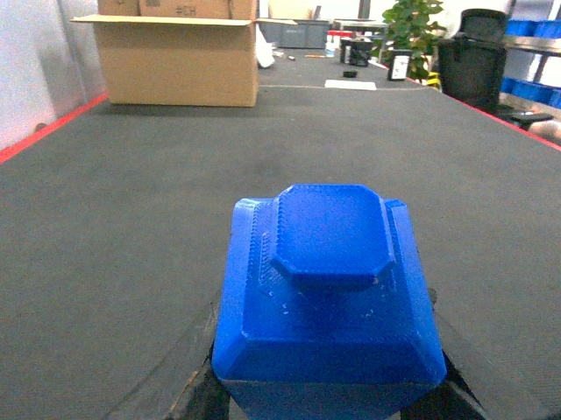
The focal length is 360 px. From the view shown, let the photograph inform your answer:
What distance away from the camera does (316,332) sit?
0.063 meters

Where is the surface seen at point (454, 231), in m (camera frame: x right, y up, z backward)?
(0.253, -0.019, -0.541)

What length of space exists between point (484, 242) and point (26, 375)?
567 millimetres

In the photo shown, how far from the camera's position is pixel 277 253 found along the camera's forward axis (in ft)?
0.210

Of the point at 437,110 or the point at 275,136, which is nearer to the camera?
the point at 275,136

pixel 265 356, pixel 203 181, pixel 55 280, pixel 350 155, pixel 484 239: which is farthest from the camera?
pixel 350 155

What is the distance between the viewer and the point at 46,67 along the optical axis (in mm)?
938

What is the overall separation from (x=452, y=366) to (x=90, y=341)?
0.374m

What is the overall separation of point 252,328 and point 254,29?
3.985 ft

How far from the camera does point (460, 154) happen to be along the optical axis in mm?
839

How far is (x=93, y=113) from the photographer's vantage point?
1.034m

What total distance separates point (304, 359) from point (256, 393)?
0.050 feet

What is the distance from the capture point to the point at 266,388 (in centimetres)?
7.0

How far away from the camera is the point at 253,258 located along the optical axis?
2.85 inches

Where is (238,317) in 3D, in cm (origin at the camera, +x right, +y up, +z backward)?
(-0.9, -1.8, -6.5)

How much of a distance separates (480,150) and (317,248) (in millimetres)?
947

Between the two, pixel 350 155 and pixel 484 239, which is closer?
pixel 484 239

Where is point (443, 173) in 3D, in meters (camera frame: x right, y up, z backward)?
(0.323, 0.095, -0.739)

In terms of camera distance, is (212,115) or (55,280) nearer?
(55,280)

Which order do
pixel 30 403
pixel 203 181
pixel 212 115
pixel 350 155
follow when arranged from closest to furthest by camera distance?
pixel 30 403 < pixel 203 181 < pixel 350 155 < pixel 212 115

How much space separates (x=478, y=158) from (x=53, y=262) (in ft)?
2.783

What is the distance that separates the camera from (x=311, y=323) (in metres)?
0.064

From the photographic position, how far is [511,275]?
0.452 m
